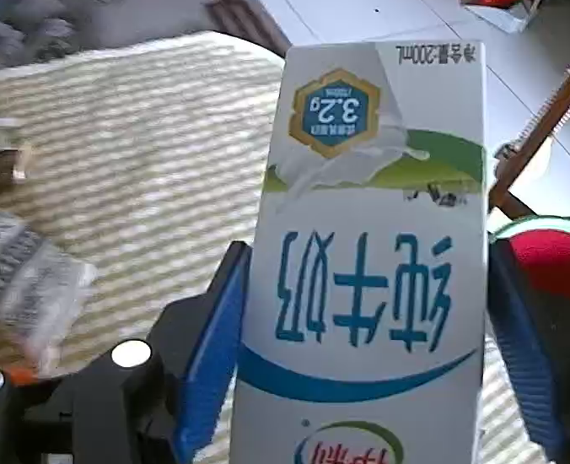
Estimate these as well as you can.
Question: Estimate how far the spot at pixel (327, 134) lies from the spot at pixel (362, 90) in the physical scene. [centimeters] Answer in JSON.
Answer: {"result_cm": 1.4}

Question: The spot at pixel (353, 174) is less than 4.9 cm from camera, true? Answer in JSON.
Answer: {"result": false}

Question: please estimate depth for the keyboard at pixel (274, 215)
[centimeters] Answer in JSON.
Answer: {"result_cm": null}

Question: Please tell me whether the spot at pixel (34, 358) or the striped tablecloth at pixel (174, 182) is farther from the camera. Answer in JSON.
Answer: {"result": "striped tablecloth at pixel (174, 182)"}

